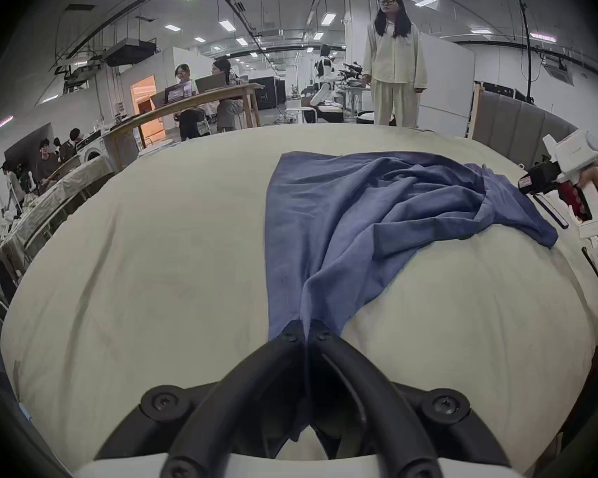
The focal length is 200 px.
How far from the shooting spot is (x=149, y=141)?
15.393 feet

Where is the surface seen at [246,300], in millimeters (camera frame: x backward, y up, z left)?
(-170, -55, 47)

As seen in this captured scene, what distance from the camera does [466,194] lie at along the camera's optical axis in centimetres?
21.7

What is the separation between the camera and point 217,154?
54.8 centimetres

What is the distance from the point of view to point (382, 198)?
0.792 ft

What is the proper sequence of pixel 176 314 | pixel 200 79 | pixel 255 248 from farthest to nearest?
1. pixel 200 79
2. pixel 255 248
3. pixel 176 314

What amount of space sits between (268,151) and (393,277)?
0.473 m

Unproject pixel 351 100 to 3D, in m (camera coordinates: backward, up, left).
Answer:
(-2.998, 2.549, -0.943)

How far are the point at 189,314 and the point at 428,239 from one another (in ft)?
0.825

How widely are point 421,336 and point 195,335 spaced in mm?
187

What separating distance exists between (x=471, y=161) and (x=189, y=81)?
7.265ft

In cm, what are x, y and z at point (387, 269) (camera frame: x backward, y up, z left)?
(-16.7, -2.8, -7.9)

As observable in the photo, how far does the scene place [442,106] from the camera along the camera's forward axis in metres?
2.040

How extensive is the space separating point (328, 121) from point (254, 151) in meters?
3.188

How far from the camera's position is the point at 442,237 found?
0.190 metres

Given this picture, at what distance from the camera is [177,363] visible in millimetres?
122

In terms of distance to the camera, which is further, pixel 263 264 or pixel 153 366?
pixel 263 264

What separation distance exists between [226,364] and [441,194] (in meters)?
0.311

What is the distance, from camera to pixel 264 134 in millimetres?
706

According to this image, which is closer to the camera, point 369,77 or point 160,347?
point 160,347

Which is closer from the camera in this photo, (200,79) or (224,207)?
(224,207)

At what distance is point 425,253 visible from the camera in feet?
0.588

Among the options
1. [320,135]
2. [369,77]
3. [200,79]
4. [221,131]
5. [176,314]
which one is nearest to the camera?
[176,314]
